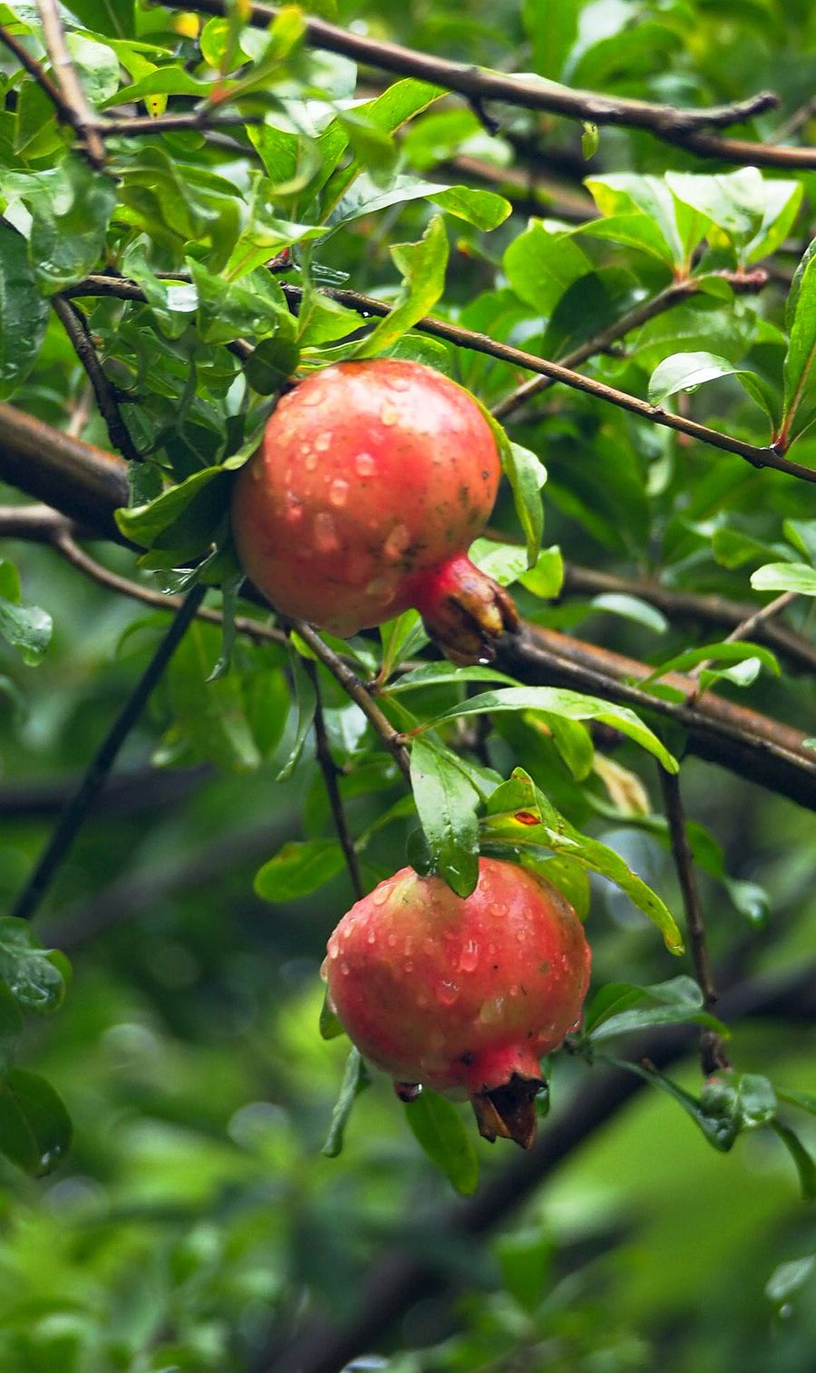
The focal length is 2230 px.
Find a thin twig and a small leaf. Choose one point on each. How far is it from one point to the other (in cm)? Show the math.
Thin twig: pixel (524, 362), depth: about 64.0 cm
Small leaf: pixel (447, 813), depth: about 59.9 cm
Offset in the image plane: about 12.9 cm
Depth offset = 64.0 - 59.9 = 4.1 cm
Straight-line distance = sqrt(offset in the image plane^2 + depth offset^2) = sqrt(12.9^2 + 4.1^2) = 13.5 cm
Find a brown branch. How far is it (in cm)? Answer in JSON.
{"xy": [102, 764], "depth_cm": 77.6}
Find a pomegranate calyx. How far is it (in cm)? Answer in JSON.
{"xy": [464, 611], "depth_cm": 60.6}
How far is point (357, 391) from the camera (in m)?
0.59
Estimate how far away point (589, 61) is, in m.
0.99
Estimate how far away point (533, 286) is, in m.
0.81
